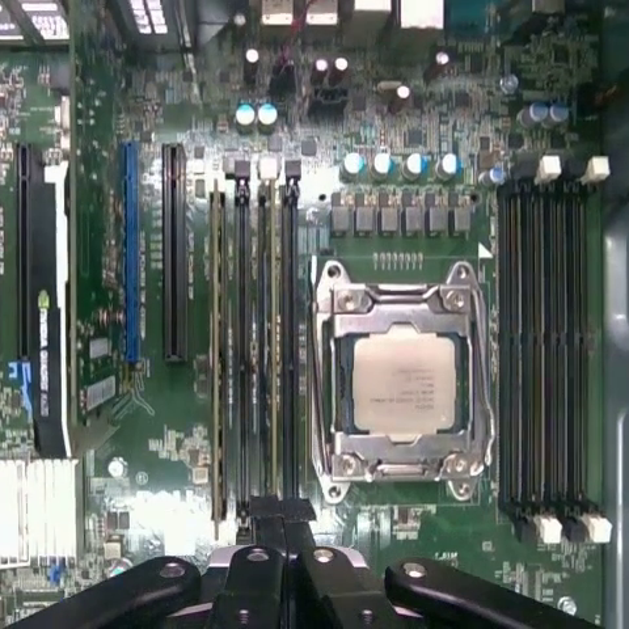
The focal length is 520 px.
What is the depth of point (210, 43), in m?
0.222
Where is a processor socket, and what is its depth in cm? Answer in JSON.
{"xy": [402, 380], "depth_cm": 21.6}
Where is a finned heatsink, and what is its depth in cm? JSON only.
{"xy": [22, 505], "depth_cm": 21.1}
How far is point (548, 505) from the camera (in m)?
0.217
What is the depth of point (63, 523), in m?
0.212
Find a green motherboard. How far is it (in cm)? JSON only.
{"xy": [157, 433], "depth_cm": 22.2}
